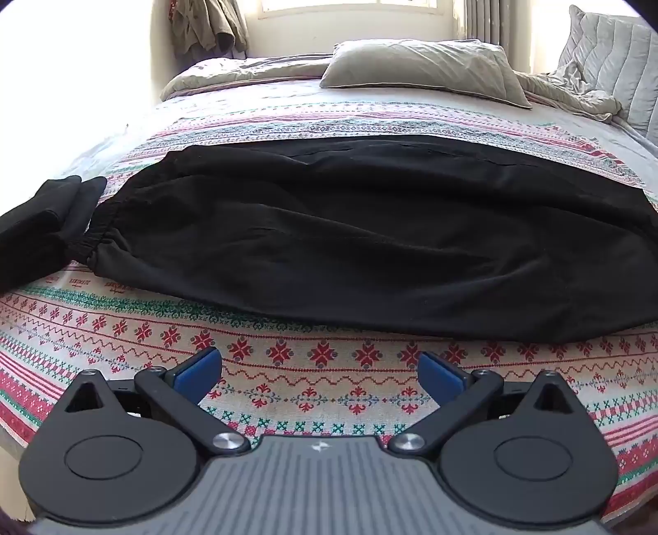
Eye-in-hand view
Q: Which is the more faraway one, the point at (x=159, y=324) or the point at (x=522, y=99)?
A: The point at (x=522, y=99).
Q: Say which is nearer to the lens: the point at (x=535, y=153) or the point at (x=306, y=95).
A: The point at (x=535, y=153).
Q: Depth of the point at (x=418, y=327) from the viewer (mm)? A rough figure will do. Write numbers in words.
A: One hundred eighty-one millimetres.
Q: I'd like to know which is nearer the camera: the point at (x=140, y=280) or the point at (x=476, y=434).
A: The point at (x=476, y=434).
